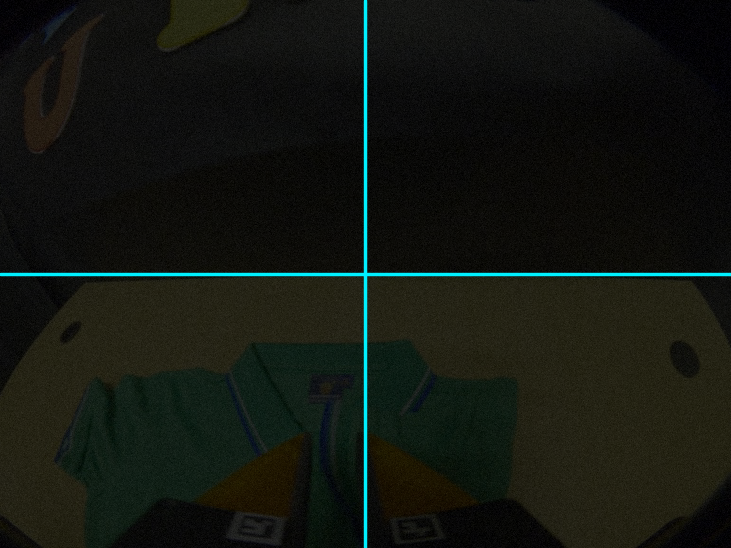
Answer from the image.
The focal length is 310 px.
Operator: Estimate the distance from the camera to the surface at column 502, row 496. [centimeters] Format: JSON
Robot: {"value_cm": 12.6}
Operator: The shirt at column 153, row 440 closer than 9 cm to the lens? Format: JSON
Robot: {"value": false}
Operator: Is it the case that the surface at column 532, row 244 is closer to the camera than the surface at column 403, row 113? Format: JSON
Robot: {"value": false}
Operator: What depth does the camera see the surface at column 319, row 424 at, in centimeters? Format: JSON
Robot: {"value_cm": 18.8}
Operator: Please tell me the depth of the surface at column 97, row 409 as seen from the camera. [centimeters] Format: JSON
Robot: {"value_cm": 18.8}
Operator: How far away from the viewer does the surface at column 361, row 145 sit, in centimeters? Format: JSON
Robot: {"value_cm": 22.0}
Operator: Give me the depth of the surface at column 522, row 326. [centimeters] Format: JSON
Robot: {"value_cm": 25.5}
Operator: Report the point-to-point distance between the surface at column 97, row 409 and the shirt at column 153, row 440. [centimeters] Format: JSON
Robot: {"value_cm": 9.7}
